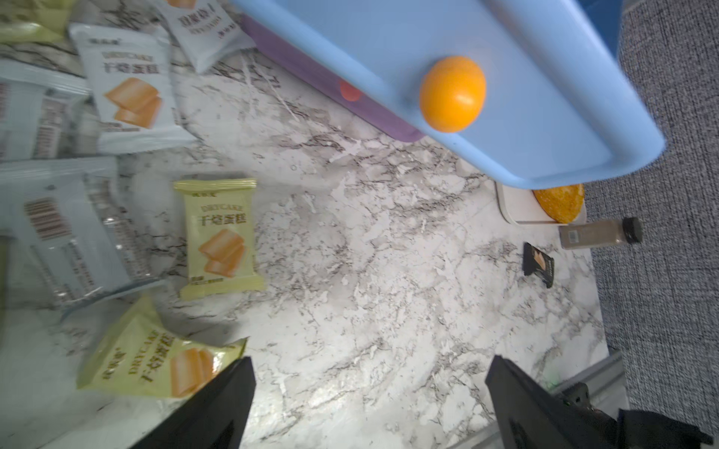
Operator: Which direction in the picture, left or right, would the black packet located at column 537, row 264 travel if it were pushed directly away from the gripper?
Robot: right
Operator: If the crinkled yellow-green cookie packet located at column 146, row 362 and the black packet located at column 537, row 264 traded places in a tray, with the crinkled yellow-green cookie packet located at column 146, row 362 moving to where the black packet located at column 537, row 264 is, which way in the image would the crinkled yellow-green cookie packet located at column 146, row 362 move, right or left?
Robot: right
Operator: Would the black packet located at column 537, row 264 need a longer hook than the crinkled yellow-green cookie packet located at column 146, row 362 to pull it in to the camera?
Robot: yes
Operator: For someone behind the camera facing the same way, is the crinkled yellow-green cookie packet located at column 146, row 362 on their right-hand side?
Robot: no
